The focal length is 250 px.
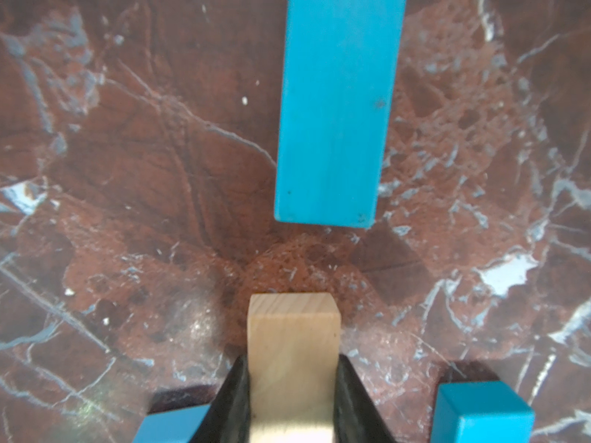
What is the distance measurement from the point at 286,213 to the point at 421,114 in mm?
55

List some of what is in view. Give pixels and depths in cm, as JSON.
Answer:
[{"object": "teal block", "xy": [335, 114], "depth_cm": 6.7}, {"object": "tan block", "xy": [294, 337], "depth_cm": 7.9}]

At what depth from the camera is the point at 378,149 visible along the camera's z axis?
2.74 inches

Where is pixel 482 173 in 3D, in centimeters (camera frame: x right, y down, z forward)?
(6.6, -1.6, 8.9)

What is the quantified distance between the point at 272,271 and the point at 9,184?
3.51 inches

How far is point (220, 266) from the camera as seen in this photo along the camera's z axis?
0.089 metres

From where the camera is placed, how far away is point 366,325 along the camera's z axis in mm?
98

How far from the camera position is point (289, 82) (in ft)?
0.212

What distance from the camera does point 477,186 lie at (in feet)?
0.293

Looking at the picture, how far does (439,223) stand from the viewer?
0.091 m

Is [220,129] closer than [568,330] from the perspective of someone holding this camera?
Yes

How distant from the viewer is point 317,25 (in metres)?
0.062

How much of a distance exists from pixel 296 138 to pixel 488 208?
0.247 ft

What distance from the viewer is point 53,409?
0.096 meters

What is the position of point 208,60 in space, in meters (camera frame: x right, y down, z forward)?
(-0.026, -0.046, 0.075)

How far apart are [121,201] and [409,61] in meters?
0.103
